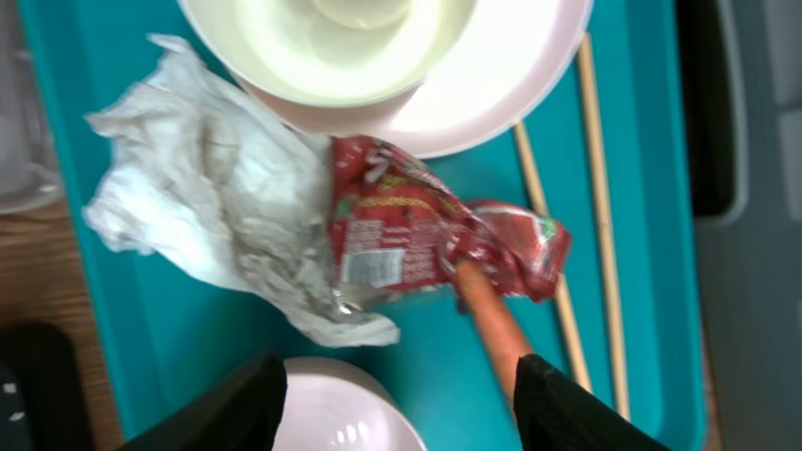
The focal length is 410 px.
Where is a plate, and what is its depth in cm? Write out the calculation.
Position in the image: (499, 70)
Edge pixels: (298, 129), (579, 41)
Span in the image = sqrt((579 - 298)^2 + (129 - 41)^2) = 294 px
Real span ≈ 13.8 cm
Distance = focal length * real span / span in the image = 410 * 13.8 / 294 = 19.2 cm
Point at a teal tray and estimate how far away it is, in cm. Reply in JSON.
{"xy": [182, 327], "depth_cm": 20.6}
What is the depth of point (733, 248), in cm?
21.0
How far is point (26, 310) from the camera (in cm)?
20.2
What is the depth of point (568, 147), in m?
0.217
